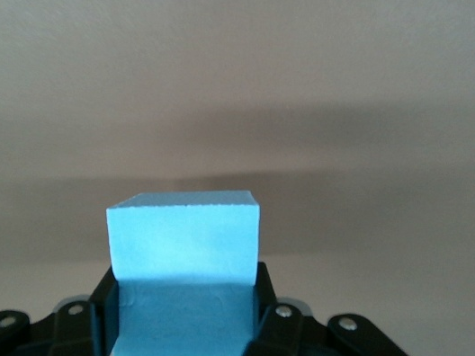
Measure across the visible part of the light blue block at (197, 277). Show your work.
Real size ≈ 5.3 cm
Edge pixels: (117, 279), (254, 277)
Size in the image = √((254 - 117)² + (279 - 277)²) = 137 px
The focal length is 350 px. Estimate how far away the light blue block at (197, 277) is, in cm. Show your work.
Depth = focal length × real size / size in the image = 350 × 5.3 / 137 = 13.5 cm
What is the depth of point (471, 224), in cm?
26.6
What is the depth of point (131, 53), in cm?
22.8
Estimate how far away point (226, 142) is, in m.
0.245
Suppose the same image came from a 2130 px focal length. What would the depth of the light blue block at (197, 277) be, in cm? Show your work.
Depth = focal length × real size / size in the image = 2130 × 5.3 / 137 = 82.4 cm
